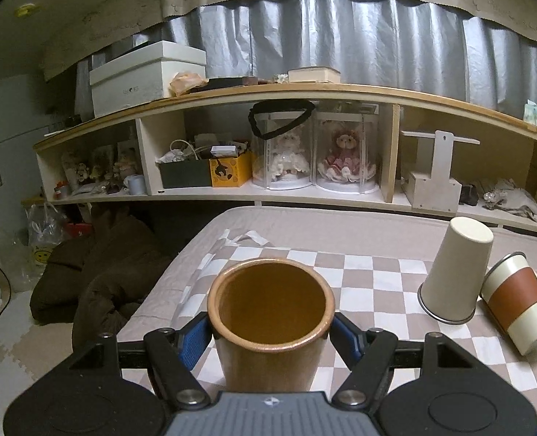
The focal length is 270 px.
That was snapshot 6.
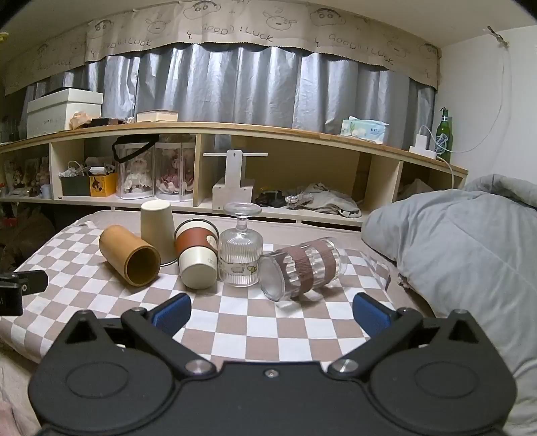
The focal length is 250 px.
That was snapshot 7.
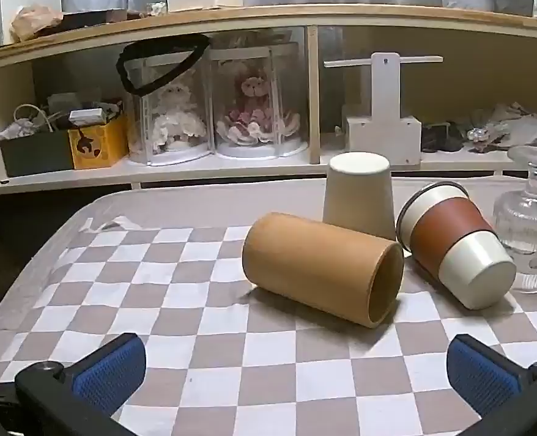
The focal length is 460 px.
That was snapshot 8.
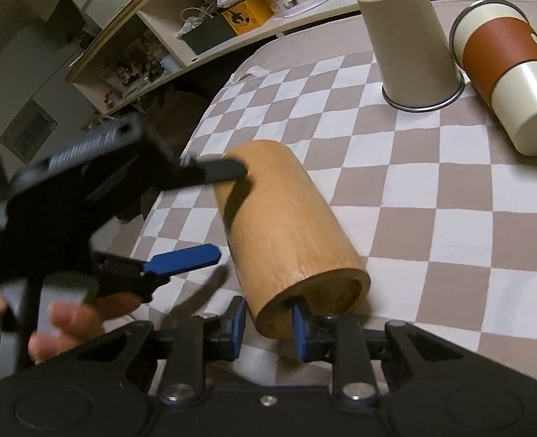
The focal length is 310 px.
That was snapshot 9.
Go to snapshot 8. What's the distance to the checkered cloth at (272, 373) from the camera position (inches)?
12.7
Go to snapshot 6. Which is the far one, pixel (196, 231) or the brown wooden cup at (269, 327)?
pixel (196, 231)
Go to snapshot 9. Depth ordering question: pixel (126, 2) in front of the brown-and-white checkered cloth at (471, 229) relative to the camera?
No
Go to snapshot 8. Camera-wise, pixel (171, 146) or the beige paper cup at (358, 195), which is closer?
beige paper cup at (358, 195)
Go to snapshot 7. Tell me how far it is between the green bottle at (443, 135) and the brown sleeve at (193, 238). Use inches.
43.8
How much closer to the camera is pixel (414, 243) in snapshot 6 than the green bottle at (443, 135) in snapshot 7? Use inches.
15.2
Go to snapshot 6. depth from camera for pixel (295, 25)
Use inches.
30.7
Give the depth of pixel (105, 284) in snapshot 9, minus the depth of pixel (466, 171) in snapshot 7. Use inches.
-25.3
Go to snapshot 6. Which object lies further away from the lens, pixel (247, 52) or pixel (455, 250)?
pixel (247, 52)
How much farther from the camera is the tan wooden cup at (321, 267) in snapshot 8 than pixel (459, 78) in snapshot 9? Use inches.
5.1
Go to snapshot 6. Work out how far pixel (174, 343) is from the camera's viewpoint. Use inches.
3.8
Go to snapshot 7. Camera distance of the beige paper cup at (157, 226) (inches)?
16.0
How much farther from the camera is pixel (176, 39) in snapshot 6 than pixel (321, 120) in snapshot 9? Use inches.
22.9
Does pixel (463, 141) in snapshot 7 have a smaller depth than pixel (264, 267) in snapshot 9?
No
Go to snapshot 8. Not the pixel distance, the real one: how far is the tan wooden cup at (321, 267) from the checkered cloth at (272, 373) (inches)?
3.5
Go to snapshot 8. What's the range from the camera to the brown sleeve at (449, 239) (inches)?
14.6
